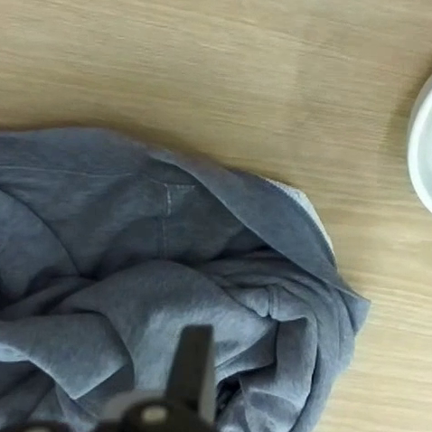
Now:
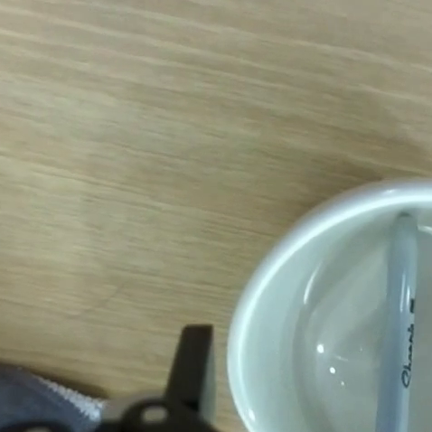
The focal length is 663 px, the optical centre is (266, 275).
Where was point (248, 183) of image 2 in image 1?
[400, 42]
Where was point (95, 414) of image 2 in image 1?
[294, 196]
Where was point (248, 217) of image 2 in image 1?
[397, 65]
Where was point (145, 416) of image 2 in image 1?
on the gripper
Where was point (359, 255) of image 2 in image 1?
out of view
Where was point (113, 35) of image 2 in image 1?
out of view
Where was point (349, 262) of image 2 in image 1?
out of view
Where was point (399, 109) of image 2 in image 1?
out of view
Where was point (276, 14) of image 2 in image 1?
out of view
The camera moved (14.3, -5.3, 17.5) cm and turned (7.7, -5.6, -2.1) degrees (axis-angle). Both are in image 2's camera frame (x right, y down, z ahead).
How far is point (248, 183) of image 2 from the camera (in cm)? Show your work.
In image 1: (400, 42)
Lens distortion: small
Without the rotation = (400, 42) rotated by (-7.7, 5.6, 2.1) degrees = (470, 140)
Parallax in x = 470 - 248 = 222 px
Pixels from centre = 470 - 266 = 204 px
Depth = (focal length * move right - pixels from centre * move ahead) / parallax = (663 * 14.3 - 204 * 17.5) / 222 = (9480.9 - 3570) / 222 = 5910.9 / 222 = 26.6 cm
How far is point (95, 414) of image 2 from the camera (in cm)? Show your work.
In image 1: (294, 196)
Lens distortion: small
Without the rotation = (294, 196) rotated by (-7.7, 5.6, 2.1) degrees = (360, 287)
Parallax in x = 360 - 95 = 265 px
Pixels from centre = 360 - 266 = 94 px
Depth = (focal length * move right - pixels from centre * move ahead) / parallax = (663 * 14.3 - 94 * 17.5) / 265 = (9480.9 - 1645) / 265 = 7835.9 / 265 = 29.6 cm
